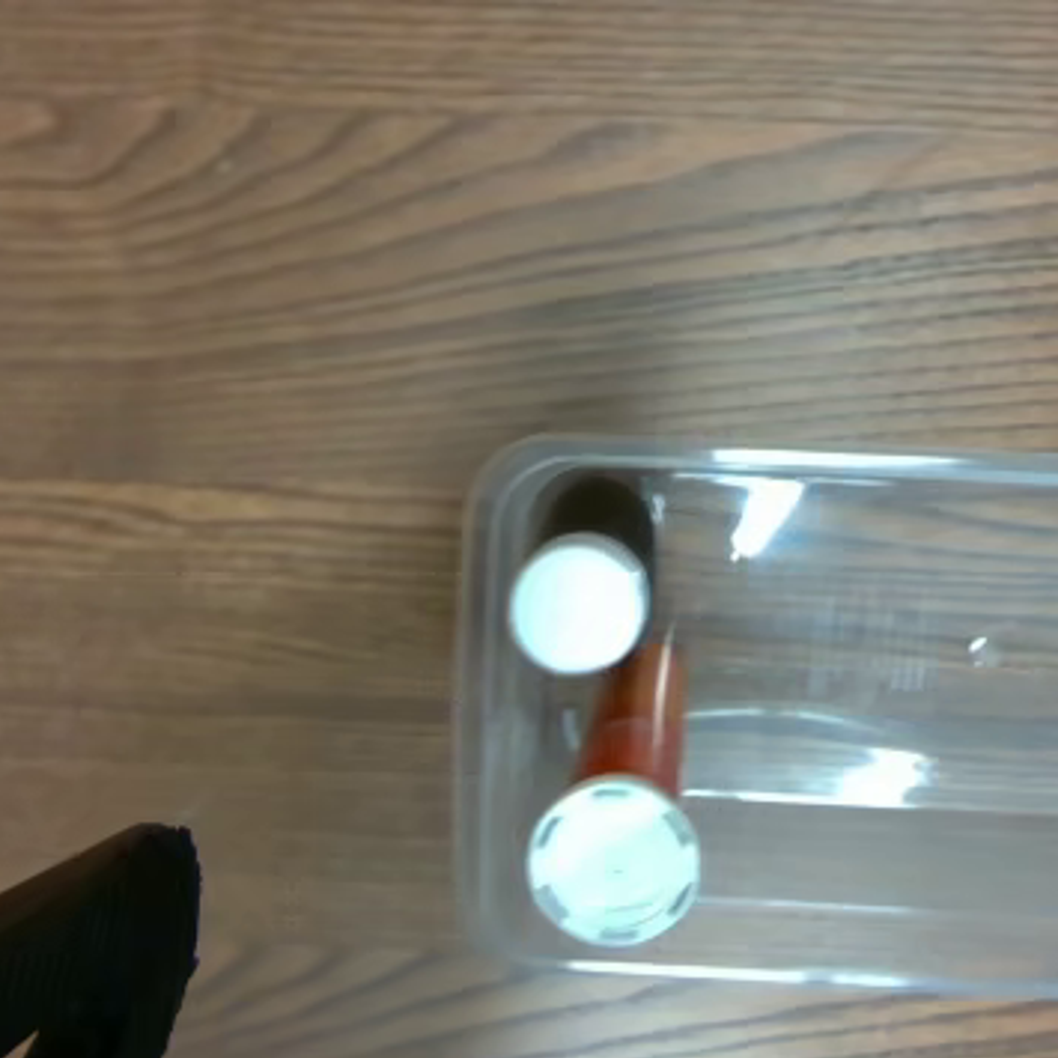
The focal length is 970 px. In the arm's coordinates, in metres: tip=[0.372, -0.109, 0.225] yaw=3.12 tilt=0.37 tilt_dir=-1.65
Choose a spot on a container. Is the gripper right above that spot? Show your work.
Container: at (1053, 666)
Going straight down, the gripper lands at: (642, 646)
Error right in the picture: about 0.142 m
Error up in the picture: about -0.029 m
Picture right, in the arm's axes = (cos(yaw), sin(yaw)) = (cos(3.12), sin(3.12)) = (-1.000, 0.022)
Picture up, in the arm's axes = (-sin(yaw), cos(yaw)) = (-0.022, -1.000)
Move = error right * picture right + error up * picture up = 0.142 * (-1.000, 0.022) + (-0.029) * (-0.022, -1.000) = (-0.141, 0.032) m
New position = tip + move = (0.372, -0.109) + (-0.141, 0.032) = (0.231, -0.077) m
Distance to move = sqrt((-0.141)^2 + 0.032^2) = 0.145 m
Lined up (within 0.02 m)? 0.145 >= 0.02, so no
